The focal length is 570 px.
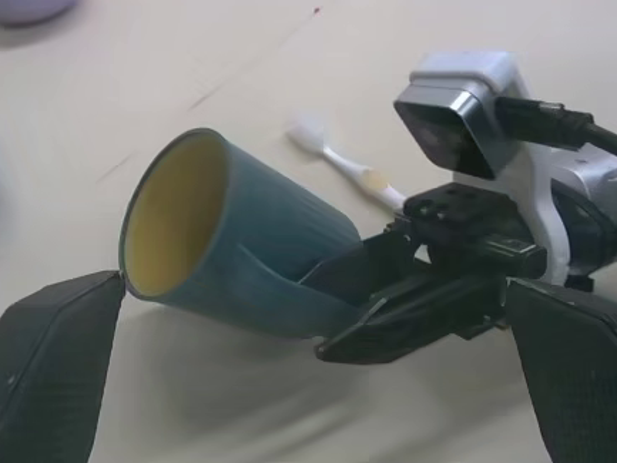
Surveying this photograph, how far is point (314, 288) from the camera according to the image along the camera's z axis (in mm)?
257

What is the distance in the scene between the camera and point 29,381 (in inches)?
2.41

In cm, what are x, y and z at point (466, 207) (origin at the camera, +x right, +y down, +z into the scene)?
(6.8, -1.0, 24.6)

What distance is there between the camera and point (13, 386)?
5.9 centimetres

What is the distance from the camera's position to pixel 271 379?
292 millimetres

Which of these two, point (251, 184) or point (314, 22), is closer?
point (251, 184)

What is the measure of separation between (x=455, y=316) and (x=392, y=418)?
0.250 ft

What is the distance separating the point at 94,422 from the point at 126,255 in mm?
192

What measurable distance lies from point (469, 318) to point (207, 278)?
0.109 metres

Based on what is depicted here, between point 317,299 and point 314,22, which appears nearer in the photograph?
point 317,299

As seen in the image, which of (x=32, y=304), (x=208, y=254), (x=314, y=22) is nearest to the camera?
(x=32, y=304)

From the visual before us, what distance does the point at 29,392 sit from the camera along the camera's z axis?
0.061m

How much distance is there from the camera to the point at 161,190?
0.275 meters

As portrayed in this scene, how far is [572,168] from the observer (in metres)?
0.263

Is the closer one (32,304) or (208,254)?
(32,304)

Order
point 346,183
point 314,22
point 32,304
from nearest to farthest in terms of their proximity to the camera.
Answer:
point 32,304 → point 346,183 → point 314,22

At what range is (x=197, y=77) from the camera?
478 millimetres

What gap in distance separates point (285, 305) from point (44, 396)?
0.189m

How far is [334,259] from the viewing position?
0.867 ft

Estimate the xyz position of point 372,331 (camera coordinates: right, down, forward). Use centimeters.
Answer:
(2.5, 4.0, 22.6)

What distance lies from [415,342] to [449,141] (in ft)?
0.269

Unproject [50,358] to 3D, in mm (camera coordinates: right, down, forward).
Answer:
(-31, 15, 66)
